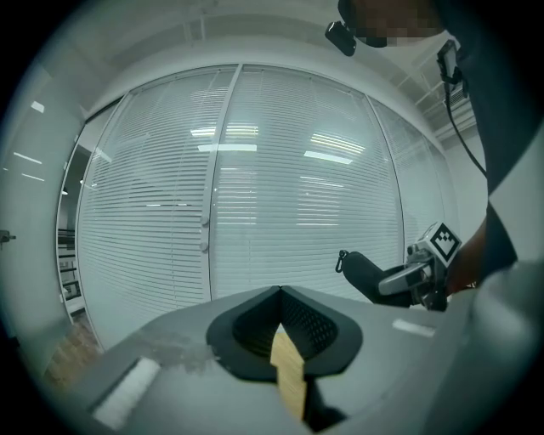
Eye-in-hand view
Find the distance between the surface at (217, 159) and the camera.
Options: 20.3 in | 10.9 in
20.3 in
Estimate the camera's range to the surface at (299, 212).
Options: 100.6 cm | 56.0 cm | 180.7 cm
56.0 cm
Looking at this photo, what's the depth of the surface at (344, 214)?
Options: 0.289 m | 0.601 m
0.601 m
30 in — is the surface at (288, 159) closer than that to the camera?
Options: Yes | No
Yes
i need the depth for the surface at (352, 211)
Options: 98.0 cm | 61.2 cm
61.2 cm
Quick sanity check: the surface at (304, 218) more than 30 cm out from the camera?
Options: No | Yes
Yes
